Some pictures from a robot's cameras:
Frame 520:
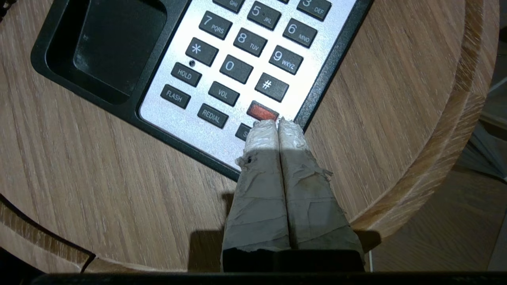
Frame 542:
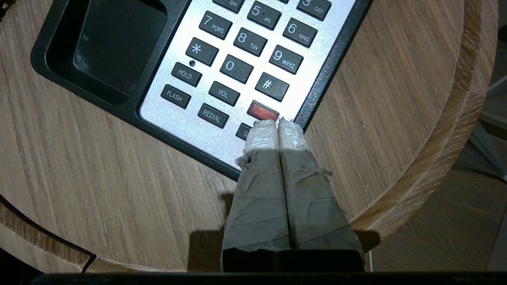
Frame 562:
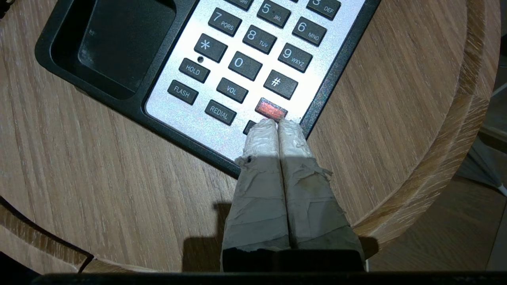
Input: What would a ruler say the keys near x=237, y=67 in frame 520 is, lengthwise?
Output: 15 millimetres
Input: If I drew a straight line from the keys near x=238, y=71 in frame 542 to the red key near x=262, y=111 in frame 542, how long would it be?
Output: 24 millimetres
